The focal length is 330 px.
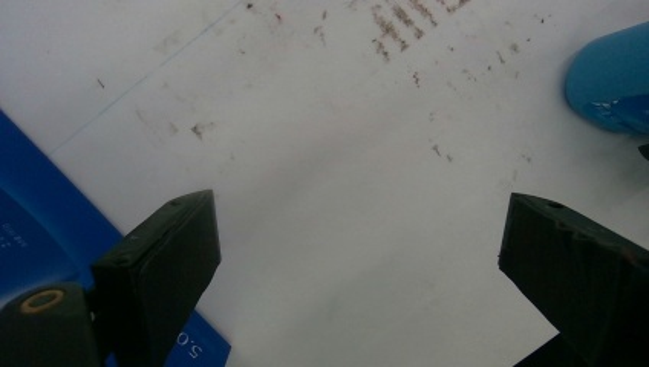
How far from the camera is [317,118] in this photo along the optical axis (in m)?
0.196

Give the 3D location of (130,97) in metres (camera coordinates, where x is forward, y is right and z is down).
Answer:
(0.187, -0.110, -0.049)

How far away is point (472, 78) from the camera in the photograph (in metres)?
0.200

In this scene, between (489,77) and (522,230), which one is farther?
(489,77)

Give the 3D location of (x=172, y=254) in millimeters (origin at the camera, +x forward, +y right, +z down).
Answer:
(72, -33, 15)

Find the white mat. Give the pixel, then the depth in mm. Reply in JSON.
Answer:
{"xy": [322, 167], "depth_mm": 201}

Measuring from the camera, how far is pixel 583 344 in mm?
67

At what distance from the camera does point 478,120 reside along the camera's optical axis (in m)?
0.204

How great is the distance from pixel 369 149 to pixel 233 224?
9.4 cm

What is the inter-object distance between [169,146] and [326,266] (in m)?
0.119

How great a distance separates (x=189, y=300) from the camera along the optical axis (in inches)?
3.16

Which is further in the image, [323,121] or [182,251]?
[323,121]

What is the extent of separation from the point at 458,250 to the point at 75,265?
0.694 ft

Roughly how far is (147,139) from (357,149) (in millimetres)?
122

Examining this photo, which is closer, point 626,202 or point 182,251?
point 182,251

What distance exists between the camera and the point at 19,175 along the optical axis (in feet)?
0.525

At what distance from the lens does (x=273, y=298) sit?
210 mm

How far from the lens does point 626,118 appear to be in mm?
183
